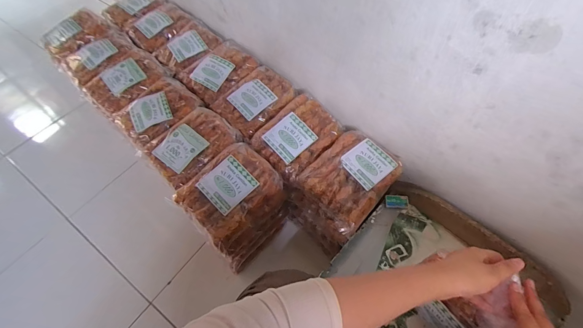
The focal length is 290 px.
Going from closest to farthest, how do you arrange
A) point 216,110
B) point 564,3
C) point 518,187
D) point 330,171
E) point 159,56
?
point 564,3 → point 518,187 → point 330,171 → point 216,110 → point 159,56

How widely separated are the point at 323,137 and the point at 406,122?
19.4cm

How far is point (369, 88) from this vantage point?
2.020 ft

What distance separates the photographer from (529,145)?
44.6 centimetres

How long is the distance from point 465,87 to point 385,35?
16.1 cm

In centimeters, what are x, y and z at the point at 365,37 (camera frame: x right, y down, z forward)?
(14.0, -23.8, 54.6)

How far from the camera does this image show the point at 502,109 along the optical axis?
1.449 ft

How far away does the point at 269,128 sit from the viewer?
0.703 m

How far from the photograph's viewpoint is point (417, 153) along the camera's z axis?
627mm

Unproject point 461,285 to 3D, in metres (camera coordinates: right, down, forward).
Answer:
(0.206, 0.148, 0.351)

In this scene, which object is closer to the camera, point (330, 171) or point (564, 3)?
point (564, 3)

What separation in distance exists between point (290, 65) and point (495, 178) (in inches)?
21.28

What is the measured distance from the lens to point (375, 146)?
0.666 m

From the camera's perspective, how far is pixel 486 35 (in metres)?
0.396

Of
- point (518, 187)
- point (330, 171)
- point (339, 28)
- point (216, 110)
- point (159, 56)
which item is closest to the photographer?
point (518, 187)

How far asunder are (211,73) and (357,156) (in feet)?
1.562

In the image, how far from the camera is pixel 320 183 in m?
0.628

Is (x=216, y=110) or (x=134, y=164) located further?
(x=134, y=164)

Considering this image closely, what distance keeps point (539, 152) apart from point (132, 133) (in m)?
0.828

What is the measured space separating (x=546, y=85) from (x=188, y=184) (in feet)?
2.070

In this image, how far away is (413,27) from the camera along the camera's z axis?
46.4cm

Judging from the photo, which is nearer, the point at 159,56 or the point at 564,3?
the point at 564,3

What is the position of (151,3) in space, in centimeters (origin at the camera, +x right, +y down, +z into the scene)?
(-50.3, -57.7, 103.6)
